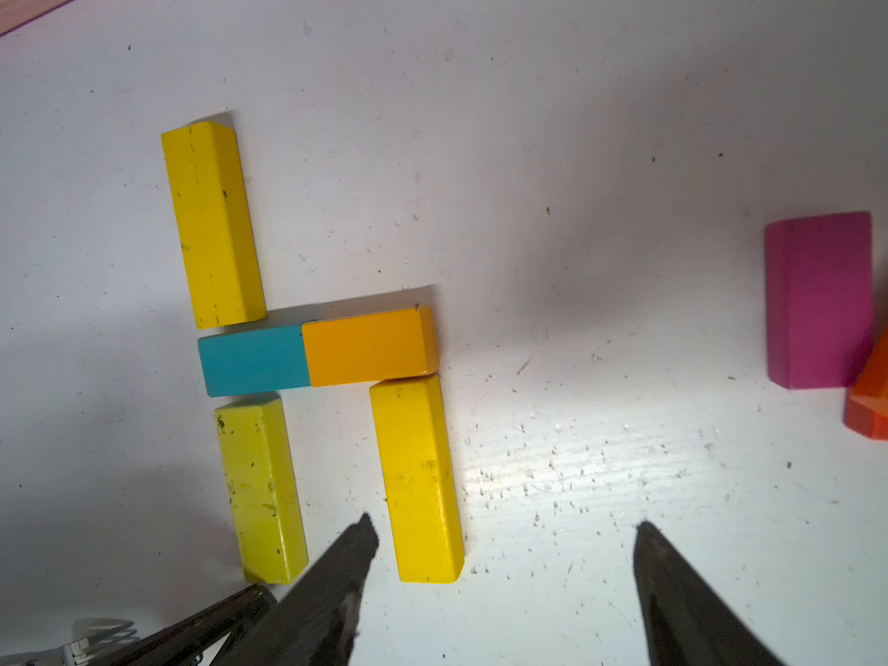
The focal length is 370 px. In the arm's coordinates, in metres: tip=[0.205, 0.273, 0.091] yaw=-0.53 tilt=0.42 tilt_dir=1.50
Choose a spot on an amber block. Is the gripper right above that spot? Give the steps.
Amber block: pixel (370, 346)
Going straight down, the gripper lands at: (529, 430)
Error right in the picture ≈ -0.069 m
Error up in the picture ≈ 0.037 m
Picture right, in the arm's axes = (cos(yaw), sin(yaw)) = (cos(-0.53), sin(-0.53)) = (0.863, -0.506)
Picture up, in the arm's axes = (-sin(yaw), cos(yaw)) = (0.506, 0.863)
Move = error right * picture right + error up * picture up = -0.069 * (0.863, -0.506) + 0.037 * (0.506, 0.863) = (-0.041, 0.067) m
New position = tip + move = (0.205, 0.273) + (-0.041, 0.067) = (0.164, 0.340) m
Distance to move = sqrt((-0.041)^2 + 0.067^2) = 0.079 m
Lined up (within 0.02 m)? 0.079 >= 0.02, so no
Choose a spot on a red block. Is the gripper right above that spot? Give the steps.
Red block: pixel (877, 429)
Going straight down, the gripper lands at: (529, 430)
Error right in the picture ≈ 0.131 m
Error up in the picture ≈ 0.013 m
Picture right, in the arm's axes = (cos(yaw), sin(yaw)) = (cos(-0.53), sin(-0.53)) = (0.863, -0.506)
Picture up, in the arm's axes = (-sin(yaw), cos(yaw)) = (0.506, 0.863)
Move = error right * picture right + error up * picture up = 0.131 * (0.863, -0.506) + 0.013 * (0.506, 0.863) = (0.120, -0.055) m
New position = tip + move = (0.205, 0.273) + (0.120, -0.055) = (0.325, 0.218) m
Distance to move = sqrt(0.120^2 + (-0.055)^2) = 0.132 m
Lined up (within 0.02 m)? 0.132 >= 0.02, so no
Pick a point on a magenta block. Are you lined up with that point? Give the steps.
Magenta block: pixel (818, 299)
Going straight down, the gripper lands at: (529, 430)
Error right in the picture ≈ 0.107 m
Error up in the picture ≈ 0.058 m
Picture right, in the arm's axes = (cos(yaw), sin(yaw)) = (cos(-0.53), sin(-0.53)) = (0.863, -0.506)
Picture up, in the arm's axes = (-sin(yaw), cos(yaw)) = (0.506, 0.863)
Move = error right * picture right + error up * picture up = 0.107 * (0.863, -0.506) + 0.058 * (0.506, 0.863) = (0.122, -0.004) m
New position = tip + move = (0.205, 0.273) + (0.122, -0.004) = (0.327, 0.269) m
Distance to move = sqrt(0.122^2 + (-0.004)^2) = 0.122 m
Lined up (within 0.02 m)? 0.122 >= 0.02, so no
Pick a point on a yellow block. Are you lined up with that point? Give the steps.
Yellow block: pixel (422, 478)
Going straight down, the gripper lands at: (529, 430)
Error right in the picture ≈ -0.047 m
Error up in the picture ≈ -0.019 m
Picture right, in the arm's axes = (cos(yaw), sin(yaw)) = (cos(-0.53), sin(-0.53)) = (0.863, -0.506)
Picture up, in the arm's axes = (-sin(yaw), cos(yaw)) = (0.506, 0.863)
Move = error right * picture right + error up * picture up = -0.047 * (0.863, -0.506) + (-0.019) * (0.506, 0.863) = (-0.050, 0.007) m
New position = tip + move = (0.205, 0.273) + (-0.050, 0.007) = (0.155, 0.280) m
Distance to move = sqrt((-0.050)^2 + 0.007^2) = 0.050 m
Lined up (within 0.02 m)? 0.050 >= 0.02, so no
